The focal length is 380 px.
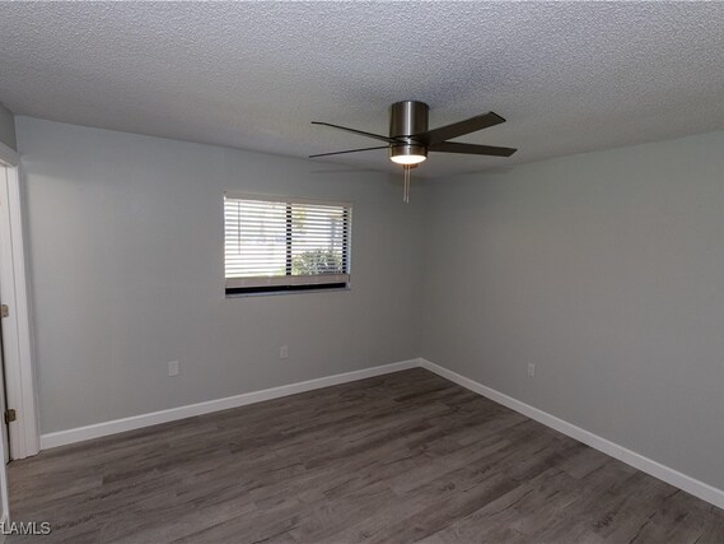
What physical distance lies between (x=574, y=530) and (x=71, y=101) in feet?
12.7

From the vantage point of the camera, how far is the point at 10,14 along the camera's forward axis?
4.42ft

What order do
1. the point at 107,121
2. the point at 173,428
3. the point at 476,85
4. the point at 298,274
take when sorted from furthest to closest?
the point at 298,274 → the point at 173,428 → the point at 107,121 → the point at 476,85

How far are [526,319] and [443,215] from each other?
153 cm

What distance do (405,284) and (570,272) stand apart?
6.21ft

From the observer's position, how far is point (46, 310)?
9.15 feet

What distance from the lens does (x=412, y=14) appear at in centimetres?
125

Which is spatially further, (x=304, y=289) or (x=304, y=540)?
(x=304, y=289)

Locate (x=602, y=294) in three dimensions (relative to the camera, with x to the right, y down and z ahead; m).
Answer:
(1.93, 0.18, 2.97)

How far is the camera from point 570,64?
1557 millimetres

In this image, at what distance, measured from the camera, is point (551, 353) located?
3.35 metres

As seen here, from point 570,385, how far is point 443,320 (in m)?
1.57

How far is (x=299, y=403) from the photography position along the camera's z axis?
372cm

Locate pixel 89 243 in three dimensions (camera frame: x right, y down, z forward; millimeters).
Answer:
(-2063, -212, 2899)

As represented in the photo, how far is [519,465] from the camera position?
9.05 feet

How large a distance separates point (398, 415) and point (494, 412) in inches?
37.0

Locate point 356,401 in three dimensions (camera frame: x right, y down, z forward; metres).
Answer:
(-0.05, 1.30, 3.77)

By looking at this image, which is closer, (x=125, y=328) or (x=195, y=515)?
(x=195, y=515)

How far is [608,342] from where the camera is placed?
2.94m

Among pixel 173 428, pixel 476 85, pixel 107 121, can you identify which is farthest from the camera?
pixel 173 428

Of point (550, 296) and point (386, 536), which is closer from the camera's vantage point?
point (386, 536)

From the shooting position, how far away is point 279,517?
2.22m

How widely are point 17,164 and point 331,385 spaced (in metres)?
3.18
